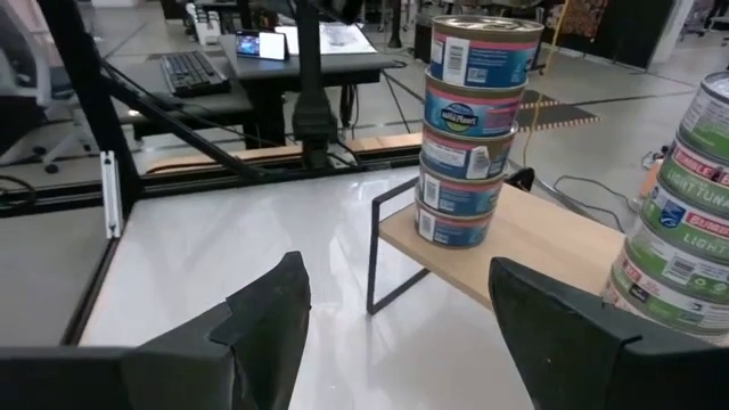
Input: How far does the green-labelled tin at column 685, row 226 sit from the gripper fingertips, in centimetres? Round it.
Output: 24
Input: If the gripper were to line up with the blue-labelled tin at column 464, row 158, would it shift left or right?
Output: right
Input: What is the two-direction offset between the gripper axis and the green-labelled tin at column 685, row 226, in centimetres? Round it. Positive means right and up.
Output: 20, -4
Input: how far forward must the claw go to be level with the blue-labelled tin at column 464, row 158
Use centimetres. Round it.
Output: 23
